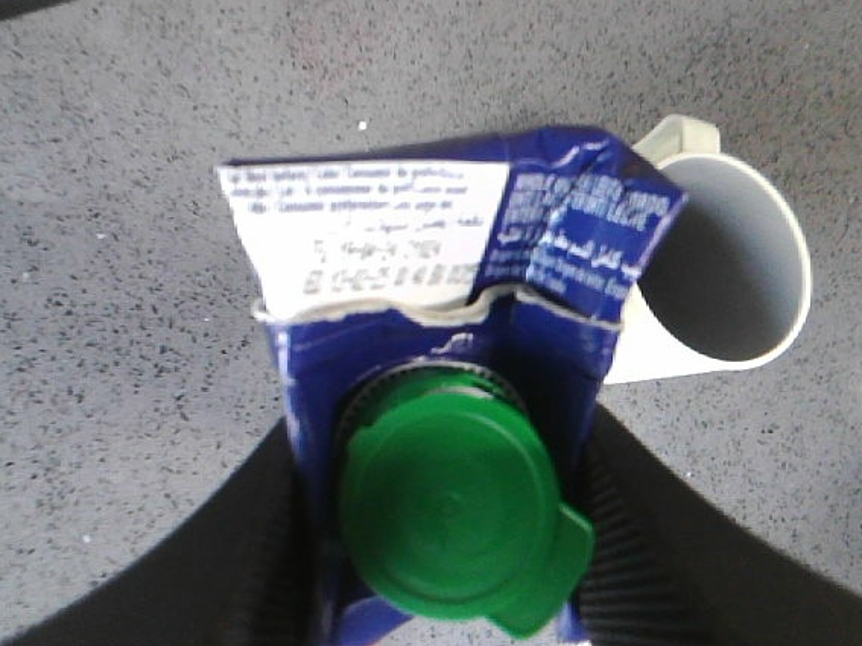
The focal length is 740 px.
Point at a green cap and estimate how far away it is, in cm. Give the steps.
Position in the image: (458, 528)
Opposite edges: (383, 392), (524, 635)
Apparent span = √((524 − 383)² + (635 − 392)²) = 281 px
True span ≈ 3.6 cm
Distance = focal length × true span / apparent span = 740 × 3.6 / 281 = 9.5 cm
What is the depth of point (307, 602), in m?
0.098
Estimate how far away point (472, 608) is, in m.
0.089
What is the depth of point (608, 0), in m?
0.422
